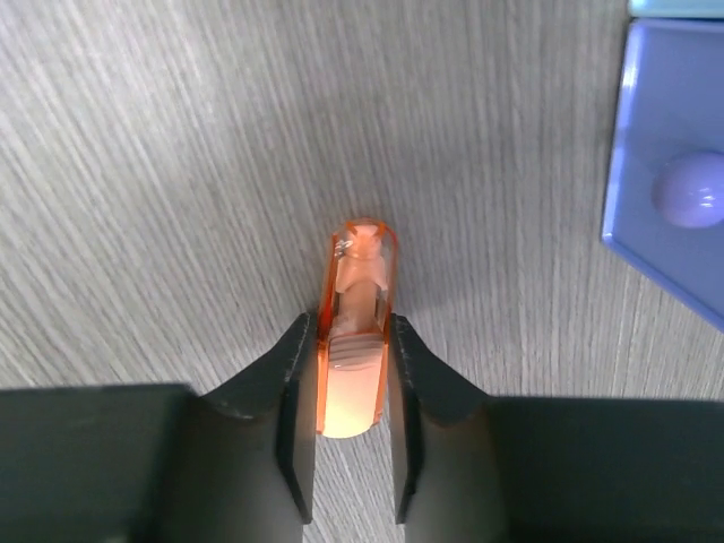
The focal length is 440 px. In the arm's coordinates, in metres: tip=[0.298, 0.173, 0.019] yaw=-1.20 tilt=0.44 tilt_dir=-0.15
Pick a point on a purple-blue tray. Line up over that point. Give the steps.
Purple-blue tray: at (670, 119)
Spot straight below the gripper: (355, 324)
Offset right in the image ≈ 0.085 m
Offset up in the image ≈ 0.067 m
Image right, in the arm's axes = (cos(yaw), sin(yaw)) = (cos(-1.20), sin(-1.20)) = (0.362, -0.932)
Image up, in the arm's axes = (-sin(yaw), cos(yaw)) = (0.932, 0.362)
Move = offset right × image right + offset up × image up = 0.085 × (0.362, -0.932) + 0.067 × (0.932, 0.362) = (0.093, -0.055) m
Target = tip + move = (0.298, 0.173) + (0.093, -0.055) = (0.391, 0.118) m
Length of the move = √(0.093² + (-0.055)²) = 0.108 m
Already lined up (within 0.02 m)? 0.108 ≥ 0.02, so no
